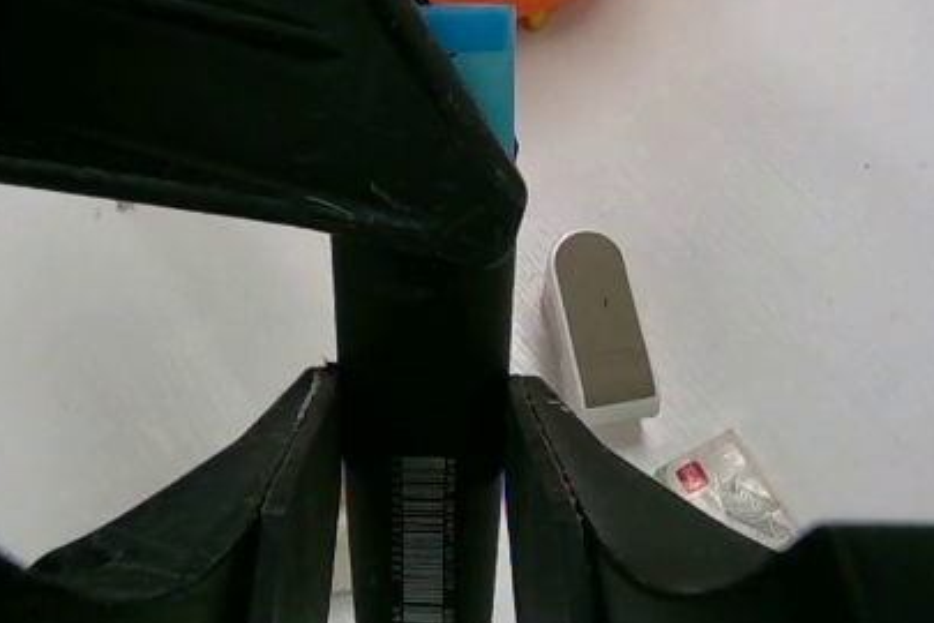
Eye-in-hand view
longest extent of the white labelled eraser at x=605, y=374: 6 centimetres.
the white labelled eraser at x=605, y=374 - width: 3 centimetres.
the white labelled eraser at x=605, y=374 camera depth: 29 centimetres.
